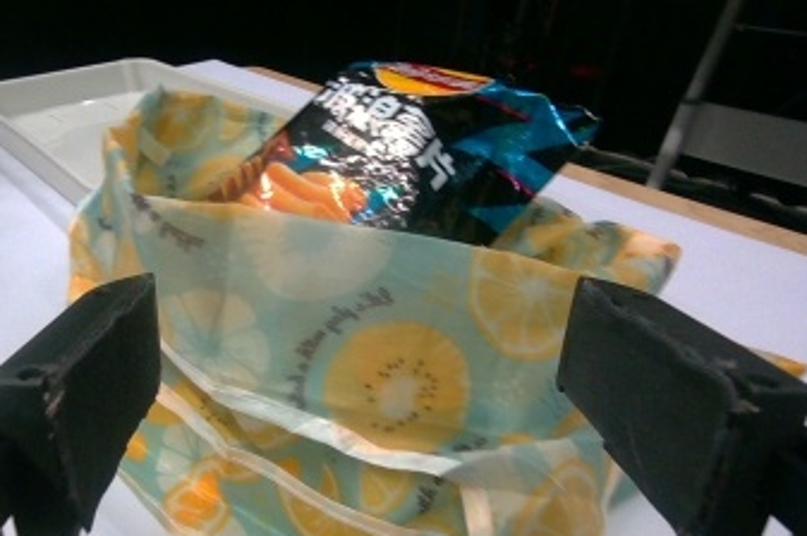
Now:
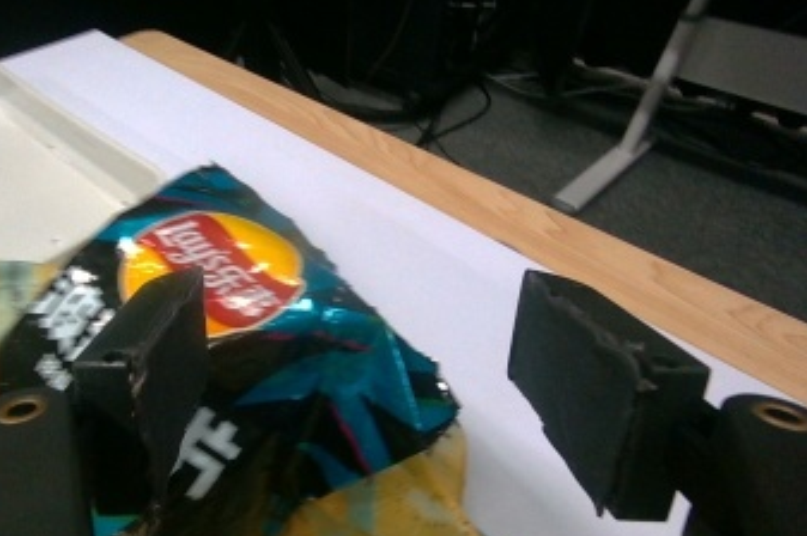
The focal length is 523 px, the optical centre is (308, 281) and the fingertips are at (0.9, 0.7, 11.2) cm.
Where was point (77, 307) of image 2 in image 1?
[350, 93]
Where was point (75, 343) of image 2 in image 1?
[351, 109]
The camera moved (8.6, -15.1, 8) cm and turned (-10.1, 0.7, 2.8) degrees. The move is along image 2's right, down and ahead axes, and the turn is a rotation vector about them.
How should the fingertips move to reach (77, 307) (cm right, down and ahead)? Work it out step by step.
Match in image 1: (350, 93)
Lens distortion: small
Corrected for the turn = (350, 93) rotated by (10.1, -0.7, -2.8) degrees = (334, -21)
Parallax in y = -21 - 307 = -328 px
Pixels from centre = -21 - 281 = -302 px
Depth = (focal length * move down - pixels from centre * move ahead) / parallax = (523 * (-15.1) - (-302) * 8) / (-328) = (-7897.3 - (-2416)) / (-328) = -5481.3 / (-328) = 16.7 cm
Right of the camera = (x - centre x) * depth / focal length = (77 - 308) * 16.7 / 523 = -7.4 cm
Down from the camera = (y - centre y) * depth / focal length = (307 - 281) * 16.7 / 523 = 0.8 cm
Offset = (right, down, depth) - fingertips = (-7.4, 0.8, 16.7) - (0.9, 0.7, 11.2) = (-8.3, 0.1, 5.5) cm
If I closed now, would that point be between the fingertips? no
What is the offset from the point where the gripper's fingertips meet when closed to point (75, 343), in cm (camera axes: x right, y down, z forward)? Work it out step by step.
Match in image 1: (351, 109)
Lens distortion: small
Corrected for the turn = (351, 109) rotated by (10.1, -0.7, -2.8) degrees = (336, -2)
Parallax in y = -2 - 343 = -345 px
Pixels from centre = -2 - 281 = -283 px
Depth = (focal length * move down - pixels from centre * move ahead) / parallax = (523 * (-15.1) - (-283) * 8) / (-345) = (-7897.3 - (-2264)) / (-345) = -5633.3 / (-345) = 16.3 cm
Right of the camera = (x - centre x) * depth / focal length = (75 - 308) * 16.3 / 523 = -7.3 cm
Down from the camera = (y - centre y) * depth / focal length = (343 - 281) * 16.3 / 523 = 1.9 cm
Offset = (right, down, depth) - fingertips = (-7.3, 1.9, 16.3) - (0.9, 0.7, 11.2) = (-8.2, 1.2, 5.1) cm
If I closed now, would that point be between the fingertips? no
